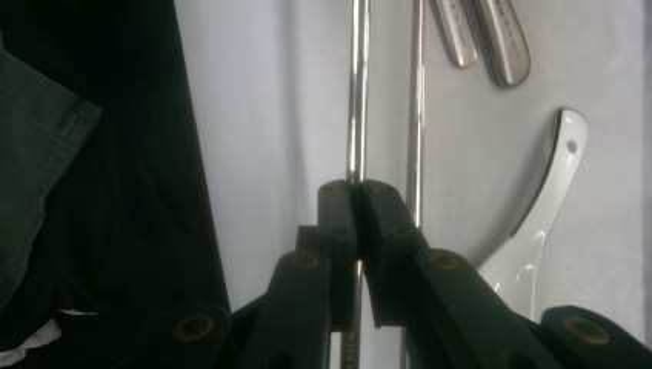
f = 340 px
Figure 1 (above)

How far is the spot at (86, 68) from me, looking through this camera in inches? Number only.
7.3

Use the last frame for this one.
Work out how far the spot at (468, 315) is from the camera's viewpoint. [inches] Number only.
2.1

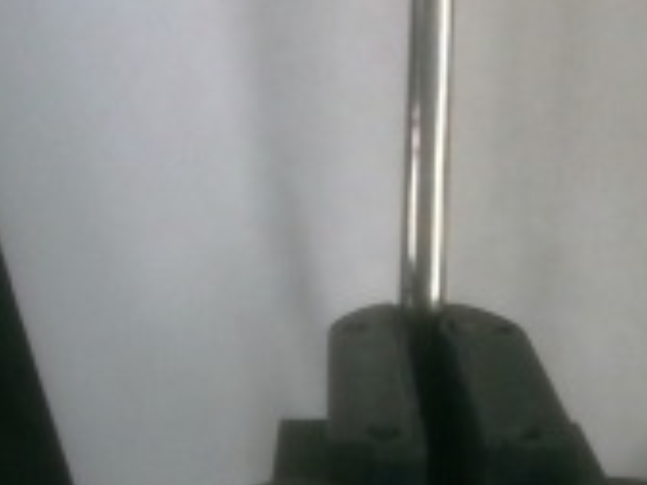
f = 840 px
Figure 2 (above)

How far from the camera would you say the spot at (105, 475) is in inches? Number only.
5.7

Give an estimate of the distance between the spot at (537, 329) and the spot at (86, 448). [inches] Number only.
3.2

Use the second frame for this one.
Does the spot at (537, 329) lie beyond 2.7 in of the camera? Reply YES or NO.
YES

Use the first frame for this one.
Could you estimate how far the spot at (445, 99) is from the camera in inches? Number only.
6.1

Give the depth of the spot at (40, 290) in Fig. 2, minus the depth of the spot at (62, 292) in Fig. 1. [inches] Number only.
-2.9

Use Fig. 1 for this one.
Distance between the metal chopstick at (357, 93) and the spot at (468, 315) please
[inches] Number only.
4.2

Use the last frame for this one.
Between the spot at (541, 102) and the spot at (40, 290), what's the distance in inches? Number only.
3.6

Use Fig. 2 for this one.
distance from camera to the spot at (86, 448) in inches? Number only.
5.7

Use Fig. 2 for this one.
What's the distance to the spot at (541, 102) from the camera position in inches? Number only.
5.8

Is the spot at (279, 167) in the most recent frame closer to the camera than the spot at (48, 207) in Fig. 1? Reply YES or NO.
YES

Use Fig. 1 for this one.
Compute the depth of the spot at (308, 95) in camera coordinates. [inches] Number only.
5.8

